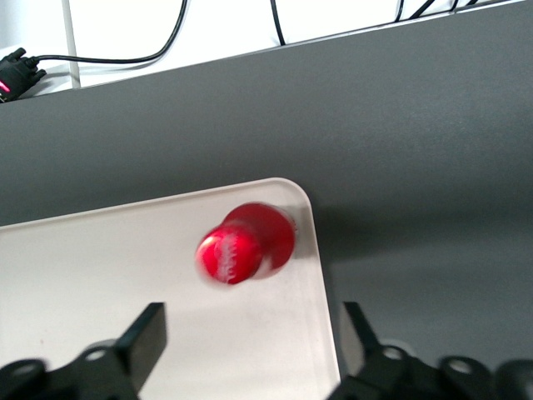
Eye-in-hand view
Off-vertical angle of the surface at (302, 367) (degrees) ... 89
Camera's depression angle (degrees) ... 83
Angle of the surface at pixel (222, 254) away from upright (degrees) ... 86
